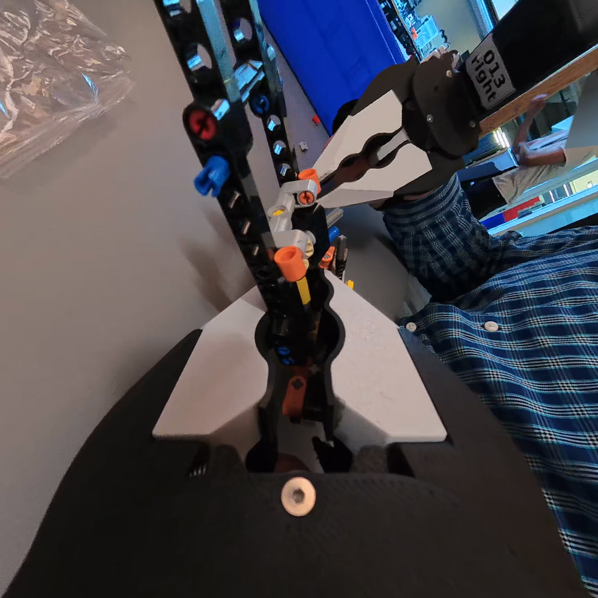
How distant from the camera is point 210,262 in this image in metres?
0.163

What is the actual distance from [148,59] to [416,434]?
25.1cm

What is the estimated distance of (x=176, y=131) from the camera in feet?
0.585

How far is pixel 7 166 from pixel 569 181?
17.358 ft

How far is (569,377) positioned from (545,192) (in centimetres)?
459.7

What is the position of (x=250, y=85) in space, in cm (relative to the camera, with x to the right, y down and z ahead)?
(-1.4, -5.9, 7.8)

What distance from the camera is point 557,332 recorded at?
0.223 m

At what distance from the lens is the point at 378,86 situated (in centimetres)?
19.9

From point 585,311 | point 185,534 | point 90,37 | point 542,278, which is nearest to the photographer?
point 185,534

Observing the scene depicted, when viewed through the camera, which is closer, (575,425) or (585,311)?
(575,425)

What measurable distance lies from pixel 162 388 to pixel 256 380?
2.4cm

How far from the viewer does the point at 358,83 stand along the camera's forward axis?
331 mm

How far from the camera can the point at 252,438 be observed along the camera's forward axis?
0.071 meters

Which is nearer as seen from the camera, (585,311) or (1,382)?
(1,382)

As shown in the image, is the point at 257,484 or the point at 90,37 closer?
the point at 257,484

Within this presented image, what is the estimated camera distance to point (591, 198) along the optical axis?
3145 mm

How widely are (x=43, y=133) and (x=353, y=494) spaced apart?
17.4 cm

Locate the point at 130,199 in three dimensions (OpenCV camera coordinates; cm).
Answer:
(-8.4, -4.9, 14.0)

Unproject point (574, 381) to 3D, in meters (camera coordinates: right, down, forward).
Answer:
(0.193, 0.058, 0.195)

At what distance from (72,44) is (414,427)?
0.229 m

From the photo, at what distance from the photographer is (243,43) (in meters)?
0.075

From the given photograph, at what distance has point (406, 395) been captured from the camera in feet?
0.234

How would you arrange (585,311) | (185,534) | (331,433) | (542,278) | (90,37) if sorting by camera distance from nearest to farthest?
(185,534), (331,433), (90,37), (585,311), (542,278)
